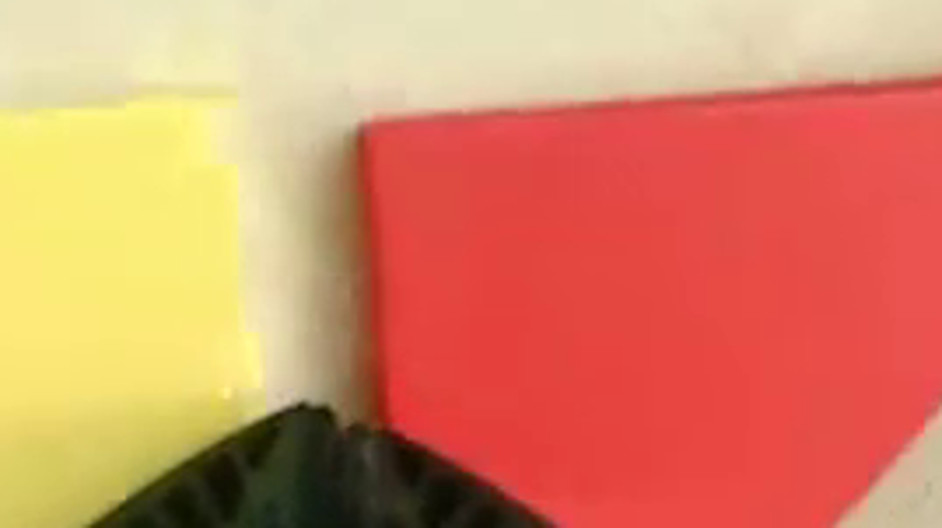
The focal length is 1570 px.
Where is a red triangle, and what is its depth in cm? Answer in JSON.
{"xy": [674, 319], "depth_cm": 11.8}
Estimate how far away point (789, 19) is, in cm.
12.5
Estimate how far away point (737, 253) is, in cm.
11.8
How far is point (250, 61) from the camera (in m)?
0.122
